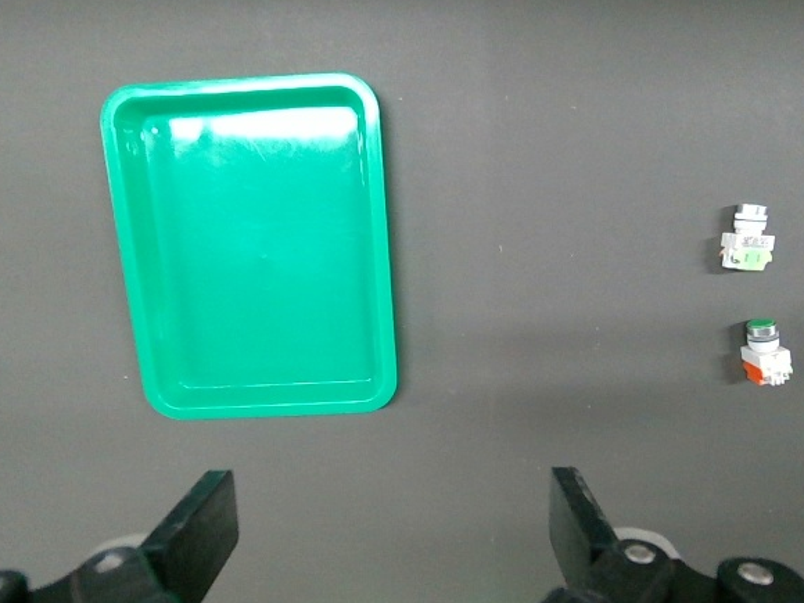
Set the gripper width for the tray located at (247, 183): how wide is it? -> Around 26.3 centimeters, I'd say.
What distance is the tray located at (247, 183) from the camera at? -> It's roughly 53.7 centimeters from the lens.
